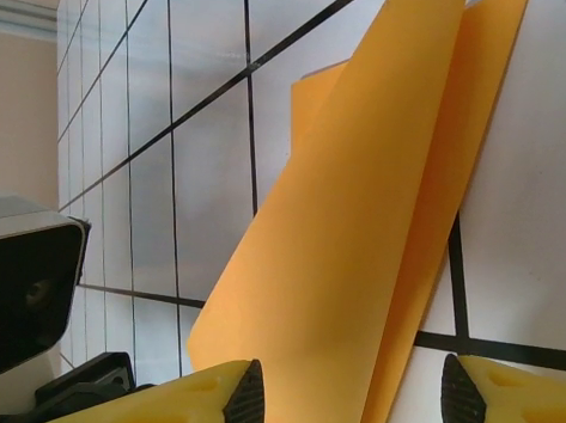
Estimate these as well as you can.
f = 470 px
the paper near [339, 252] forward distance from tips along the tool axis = 3.2 cm
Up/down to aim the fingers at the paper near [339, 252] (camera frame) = Up
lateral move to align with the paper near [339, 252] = Left by 0.3 cm
